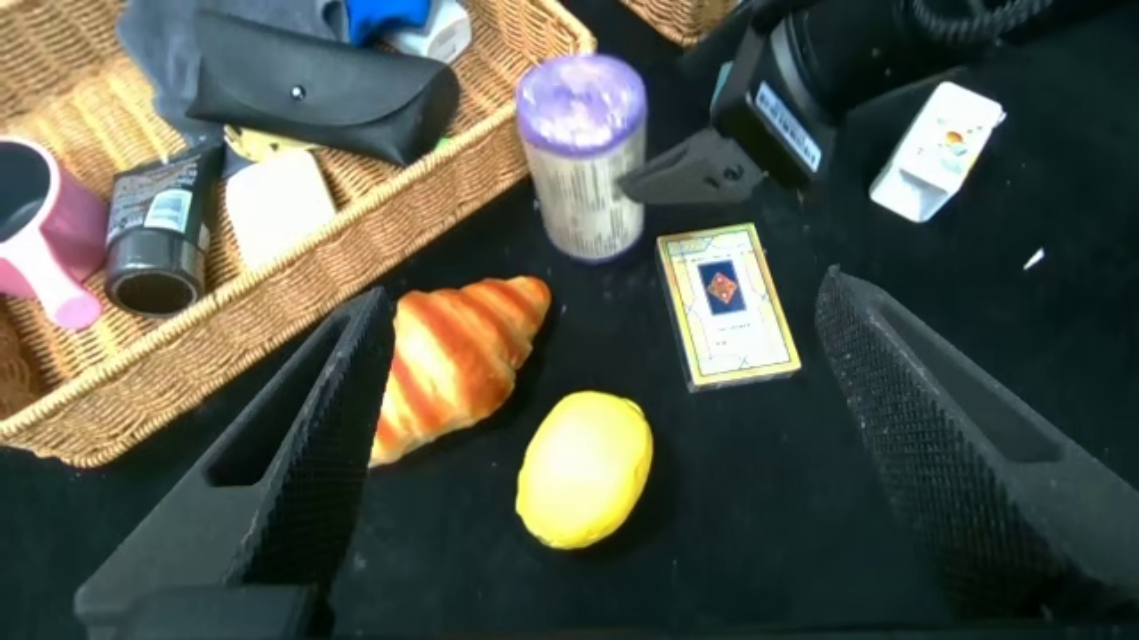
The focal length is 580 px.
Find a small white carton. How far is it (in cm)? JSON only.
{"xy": [938, 150], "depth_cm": 35.0}
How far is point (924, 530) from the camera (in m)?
0.09
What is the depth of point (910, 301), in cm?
35.3
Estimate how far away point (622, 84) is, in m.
0.27
